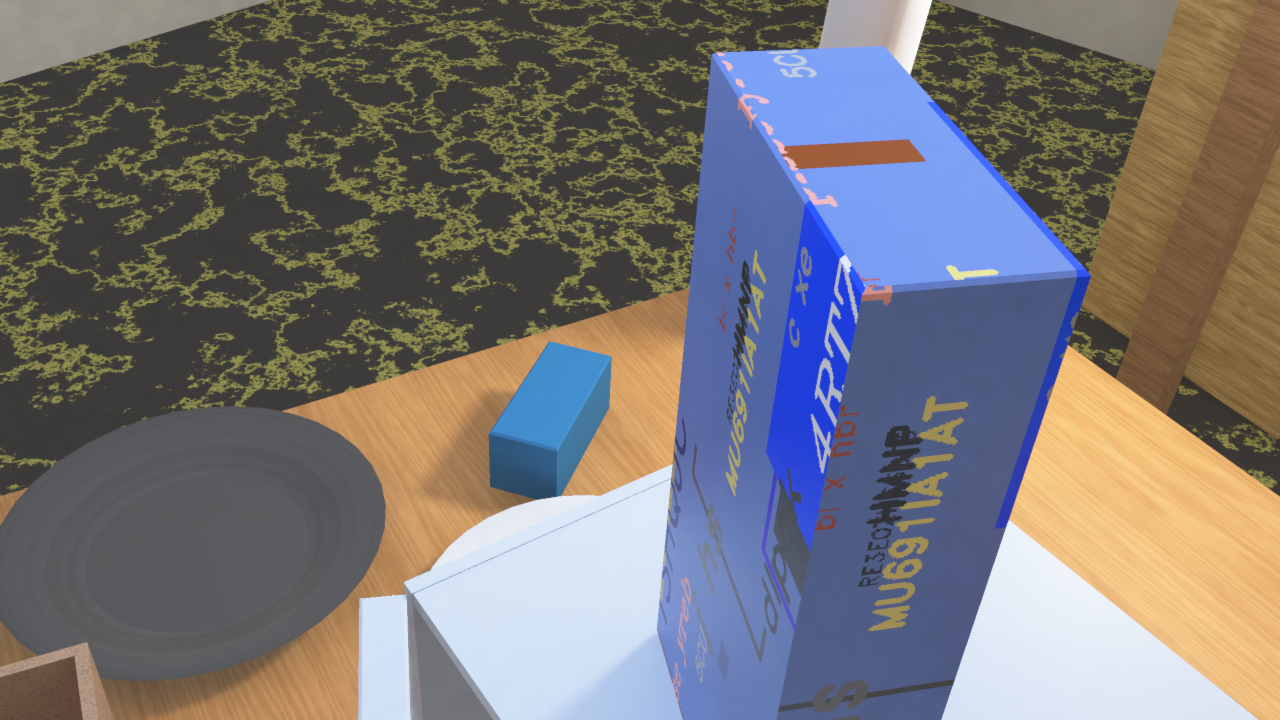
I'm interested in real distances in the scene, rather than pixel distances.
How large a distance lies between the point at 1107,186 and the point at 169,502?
2.402 m

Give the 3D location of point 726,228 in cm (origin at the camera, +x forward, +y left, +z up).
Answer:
(25.1, -1.8, 2.7)

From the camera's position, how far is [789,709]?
0.246m

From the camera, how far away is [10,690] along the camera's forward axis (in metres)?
0.556

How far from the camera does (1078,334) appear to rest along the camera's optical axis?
2.231m

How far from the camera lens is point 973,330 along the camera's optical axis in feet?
0.631

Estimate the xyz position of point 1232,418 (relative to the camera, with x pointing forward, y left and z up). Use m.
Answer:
(2.059, -1.005, -0.099)

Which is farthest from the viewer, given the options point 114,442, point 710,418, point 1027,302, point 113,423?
point 113,423

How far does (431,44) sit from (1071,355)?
8.109 feet

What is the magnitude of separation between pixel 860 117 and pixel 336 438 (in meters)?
0.594

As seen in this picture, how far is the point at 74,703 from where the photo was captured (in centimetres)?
57.8

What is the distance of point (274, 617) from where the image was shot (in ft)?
2.186

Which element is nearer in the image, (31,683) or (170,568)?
(31,683)

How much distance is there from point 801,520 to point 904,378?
0.038 meters

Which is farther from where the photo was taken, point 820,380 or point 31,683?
point 31,683

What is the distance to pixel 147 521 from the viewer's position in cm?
72.6

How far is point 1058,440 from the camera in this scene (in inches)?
32.99
